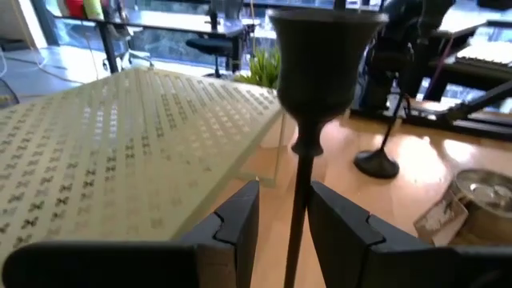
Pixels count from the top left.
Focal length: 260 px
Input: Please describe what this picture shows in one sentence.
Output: A black gripper is positioned around the thin stem of a dark, goblet-shaped object beside a pale perforated surface, with a metal pot, a plant and office furniture also in view.
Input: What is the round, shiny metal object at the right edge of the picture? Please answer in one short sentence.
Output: It appears to be a metal pot.
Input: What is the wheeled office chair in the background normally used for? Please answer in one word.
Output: Sitting
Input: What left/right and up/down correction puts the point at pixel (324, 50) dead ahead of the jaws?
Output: Right: 0.9 centimetres / up: 5.6 centimetres.
